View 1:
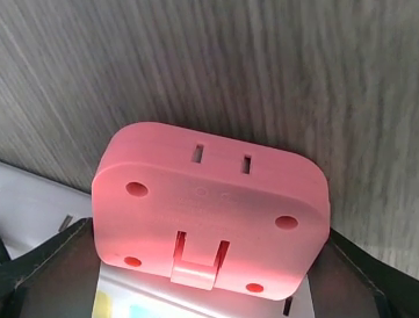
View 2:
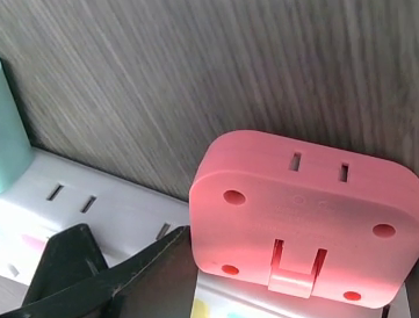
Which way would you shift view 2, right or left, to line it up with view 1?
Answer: left
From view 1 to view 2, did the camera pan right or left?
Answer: left
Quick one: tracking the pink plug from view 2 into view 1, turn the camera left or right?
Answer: left
